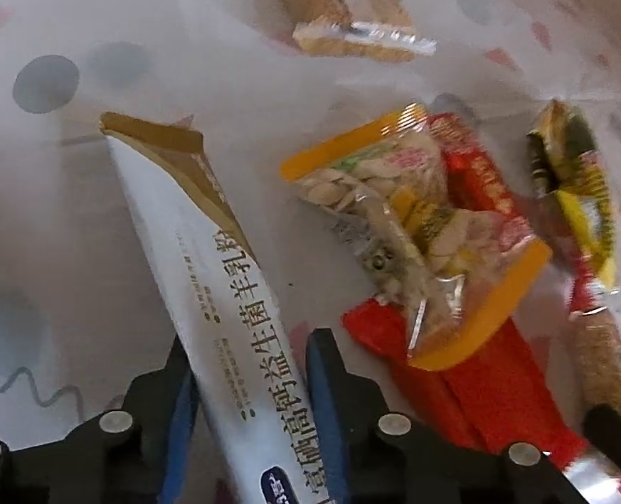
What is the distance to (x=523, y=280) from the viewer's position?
15.5 centimetres

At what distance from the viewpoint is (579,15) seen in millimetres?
332

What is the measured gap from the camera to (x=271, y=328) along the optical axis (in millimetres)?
114

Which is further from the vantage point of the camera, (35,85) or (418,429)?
(35,85)

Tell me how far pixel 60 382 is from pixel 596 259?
232 millimetres

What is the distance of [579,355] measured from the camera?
0.586 feet

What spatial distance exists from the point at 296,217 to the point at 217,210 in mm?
46

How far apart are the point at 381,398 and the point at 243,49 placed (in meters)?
0.164

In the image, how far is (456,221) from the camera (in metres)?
0.153

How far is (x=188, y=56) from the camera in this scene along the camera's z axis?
6.95 inches

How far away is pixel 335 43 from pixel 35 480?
0.669 ft

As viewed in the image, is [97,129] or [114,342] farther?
[97,129]

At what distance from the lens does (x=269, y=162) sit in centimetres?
17.1

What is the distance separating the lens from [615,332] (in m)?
0.172

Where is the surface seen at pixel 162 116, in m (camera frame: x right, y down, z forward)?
(-0.059, -0.055, 0.163)

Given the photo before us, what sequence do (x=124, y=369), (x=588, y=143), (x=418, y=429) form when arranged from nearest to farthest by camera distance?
(x=418, y=429)
(x=124, y=369)
(x=588, y=143)

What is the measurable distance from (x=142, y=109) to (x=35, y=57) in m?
0.062

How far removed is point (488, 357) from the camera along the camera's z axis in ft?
0.511

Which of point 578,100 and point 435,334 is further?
point 578,100

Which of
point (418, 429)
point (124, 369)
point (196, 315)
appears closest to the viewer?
point (418, 429)

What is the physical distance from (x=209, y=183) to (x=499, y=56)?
0.222m

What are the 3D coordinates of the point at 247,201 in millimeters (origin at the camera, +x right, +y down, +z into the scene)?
(-24, -19, 162)

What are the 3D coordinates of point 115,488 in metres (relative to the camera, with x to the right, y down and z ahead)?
(-0.032, 0.042, 0.062)
